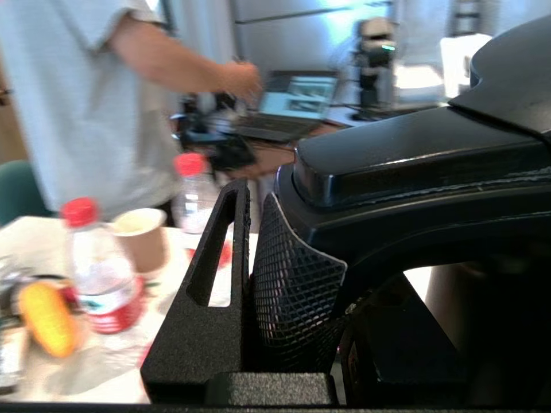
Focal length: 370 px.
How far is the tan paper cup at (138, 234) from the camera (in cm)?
59.9
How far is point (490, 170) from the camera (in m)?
0.07
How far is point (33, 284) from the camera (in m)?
0.54
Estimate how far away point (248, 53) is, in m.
1.58
